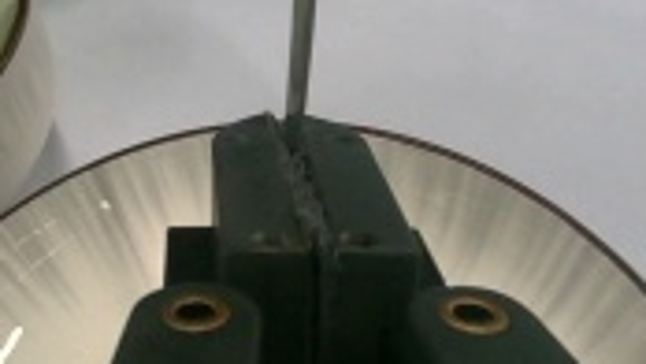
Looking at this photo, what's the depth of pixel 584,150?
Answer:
23.3cm
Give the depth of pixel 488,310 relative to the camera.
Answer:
7.6cm
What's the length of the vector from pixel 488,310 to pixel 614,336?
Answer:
10.0cm
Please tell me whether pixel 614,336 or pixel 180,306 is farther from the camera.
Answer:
pixel 614,336
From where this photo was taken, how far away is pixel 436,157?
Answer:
18.8cm
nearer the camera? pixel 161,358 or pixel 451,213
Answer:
pixel 161,358
